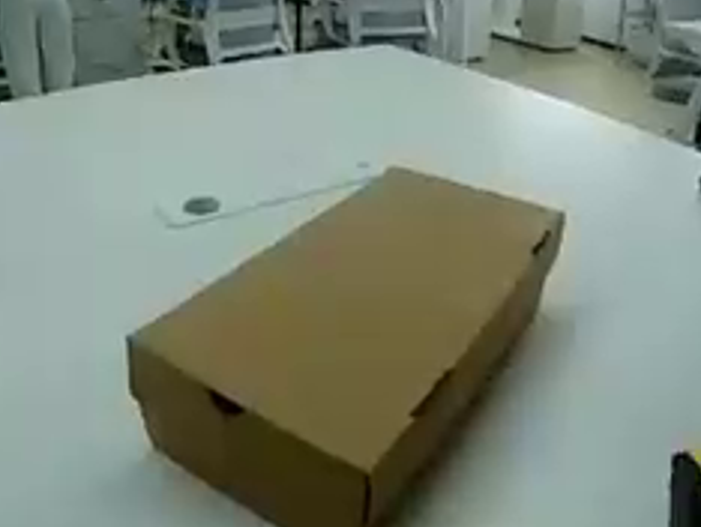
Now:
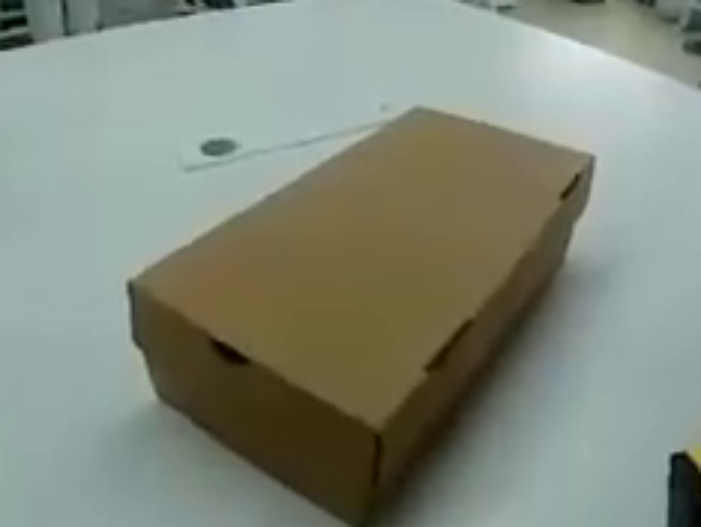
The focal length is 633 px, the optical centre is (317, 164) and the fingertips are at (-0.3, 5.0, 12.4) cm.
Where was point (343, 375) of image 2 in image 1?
[334, 423]
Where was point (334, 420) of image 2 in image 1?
[325, 465]
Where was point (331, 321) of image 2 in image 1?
[320, 374]
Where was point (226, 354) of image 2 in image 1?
[222, 405]
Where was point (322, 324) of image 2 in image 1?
[312, 377]
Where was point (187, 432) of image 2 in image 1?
[181, 479]
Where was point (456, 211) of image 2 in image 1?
[434, 268]
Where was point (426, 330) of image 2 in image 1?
[410, 381]
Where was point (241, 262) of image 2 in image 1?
[233, 318]
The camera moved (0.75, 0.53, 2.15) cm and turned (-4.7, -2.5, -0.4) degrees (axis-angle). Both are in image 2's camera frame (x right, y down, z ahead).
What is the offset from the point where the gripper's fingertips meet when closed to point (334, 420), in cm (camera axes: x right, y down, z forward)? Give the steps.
Match in image 1: (325, 465)
Lens distortion: too large to triangulate
Estimated depth ≈ 24.6 cm
Right of the camera ≈ 0.7 cm
Down from the camera ≈ 10.5 cm
From the fingertips = (right, down, depth) - fingertips = (0.7, 10.5, 24.6) - (-0.3, 5.0, 12.4) = (1.0, 5.5, 12.2) cm
Would closing now pinch that exact spot? no
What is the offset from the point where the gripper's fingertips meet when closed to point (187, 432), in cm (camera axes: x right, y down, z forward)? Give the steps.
Match in image 1: (181, 479)
Lens distortion: too large to triangulate
Estimated depth ≈ 33.4 cm
Right of the camera ≈ -7.4 cm
Down from the camera ≈ 15.3 cm
From the fingertips = (right, down, depth) - fingertips = (-7.4, 15.3, 33.4) - (-0.3, 5.0, 12.4) = (-7.1, 10.3, 21.0) cm
Would closing now pinch that exact spot? no
